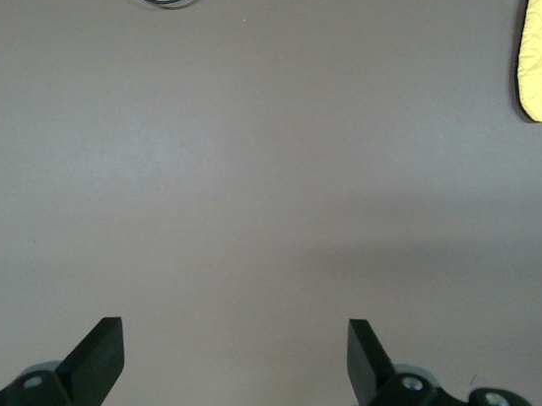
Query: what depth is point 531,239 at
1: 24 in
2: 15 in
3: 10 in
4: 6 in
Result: 1
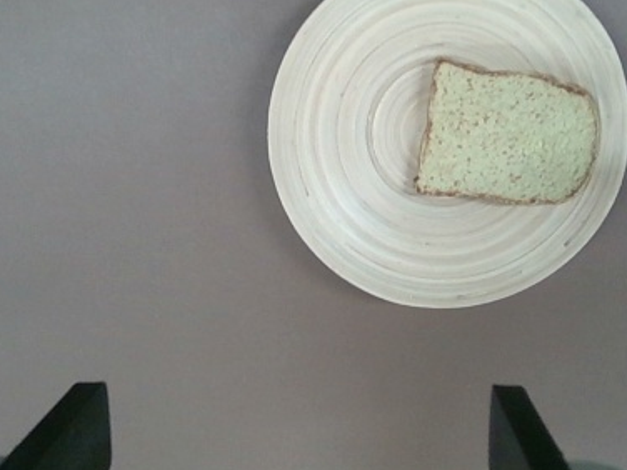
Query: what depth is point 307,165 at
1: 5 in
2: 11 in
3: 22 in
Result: 3
